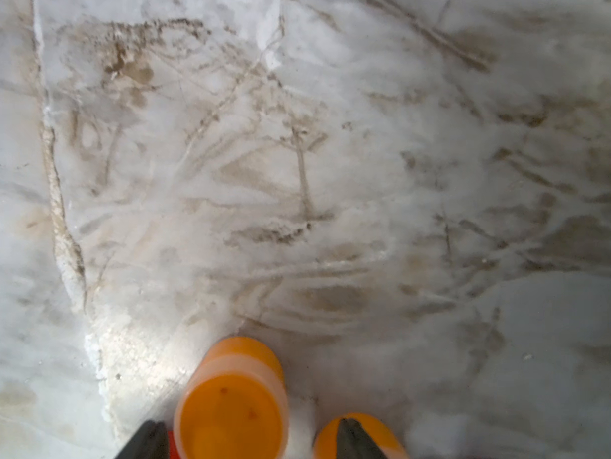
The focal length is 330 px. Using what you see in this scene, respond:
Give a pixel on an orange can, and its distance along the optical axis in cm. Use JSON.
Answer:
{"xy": [230, 435], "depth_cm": 9.5}

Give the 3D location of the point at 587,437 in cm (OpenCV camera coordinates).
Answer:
(10.2, 7.2, 13.8)

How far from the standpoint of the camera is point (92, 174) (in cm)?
12.1

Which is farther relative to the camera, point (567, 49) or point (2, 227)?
point (567, 49)

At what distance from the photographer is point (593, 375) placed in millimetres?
140

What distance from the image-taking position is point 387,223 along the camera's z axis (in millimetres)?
133

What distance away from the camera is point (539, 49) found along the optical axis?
0.142m

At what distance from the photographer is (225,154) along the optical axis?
0.127 meters

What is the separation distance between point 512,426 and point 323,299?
0.082m

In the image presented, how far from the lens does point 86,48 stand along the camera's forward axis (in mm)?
123

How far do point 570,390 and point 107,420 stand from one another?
17.6 cm

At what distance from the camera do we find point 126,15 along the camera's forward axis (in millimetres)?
125

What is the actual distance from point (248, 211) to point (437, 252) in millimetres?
73

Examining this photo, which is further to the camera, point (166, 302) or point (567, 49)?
point (567, 49)

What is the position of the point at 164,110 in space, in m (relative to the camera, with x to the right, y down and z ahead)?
(-0.055, -0.043, 0.125)

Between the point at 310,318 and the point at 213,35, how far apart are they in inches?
4.27

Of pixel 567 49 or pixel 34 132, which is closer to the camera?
pixel 34 132

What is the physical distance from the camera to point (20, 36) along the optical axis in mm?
120
